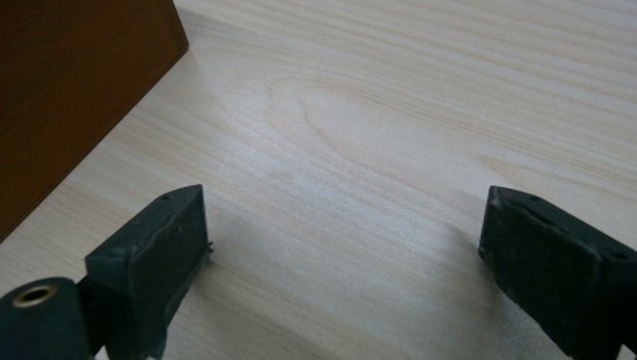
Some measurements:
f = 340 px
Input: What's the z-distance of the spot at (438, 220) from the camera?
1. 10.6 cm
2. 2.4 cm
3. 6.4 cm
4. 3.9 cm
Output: 1. 10.6 cm
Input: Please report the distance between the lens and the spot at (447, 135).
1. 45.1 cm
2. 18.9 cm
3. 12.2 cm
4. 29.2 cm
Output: 3. 12.2 cm
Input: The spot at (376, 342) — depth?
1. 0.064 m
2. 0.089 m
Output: 2. 0.089 m
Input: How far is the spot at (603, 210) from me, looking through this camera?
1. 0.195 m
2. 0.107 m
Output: 2. 0.107 m
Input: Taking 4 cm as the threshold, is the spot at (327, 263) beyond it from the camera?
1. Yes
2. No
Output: 1. Yes
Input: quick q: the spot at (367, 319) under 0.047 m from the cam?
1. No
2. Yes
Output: 1. No
